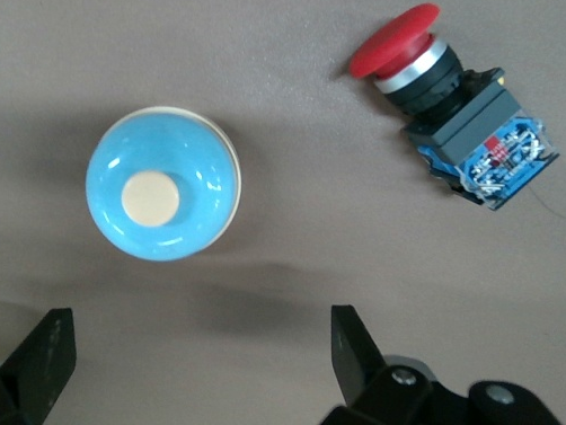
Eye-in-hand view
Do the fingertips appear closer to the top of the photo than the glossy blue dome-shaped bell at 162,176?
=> no
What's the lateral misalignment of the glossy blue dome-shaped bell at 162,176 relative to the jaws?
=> 13 millimetres left
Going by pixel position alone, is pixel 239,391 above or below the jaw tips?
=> below
